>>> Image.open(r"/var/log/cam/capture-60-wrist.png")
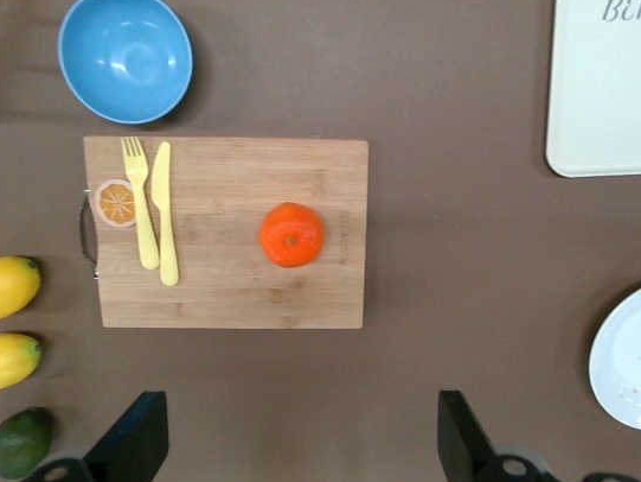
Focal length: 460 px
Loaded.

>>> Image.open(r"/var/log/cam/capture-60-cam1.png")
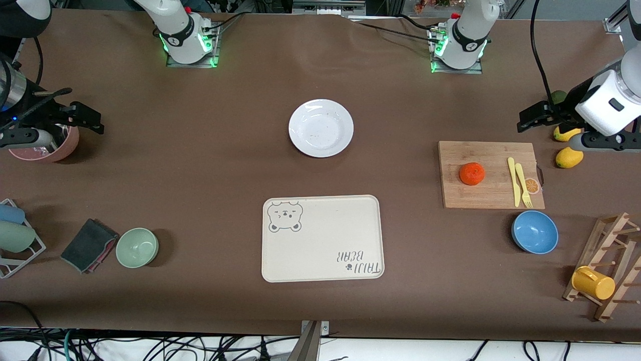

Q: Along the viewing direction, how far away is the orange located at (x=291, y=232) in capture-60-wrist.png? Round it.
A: 50 cm
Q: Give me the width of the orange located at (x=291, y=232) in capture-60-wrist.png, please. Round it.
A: 7 cm
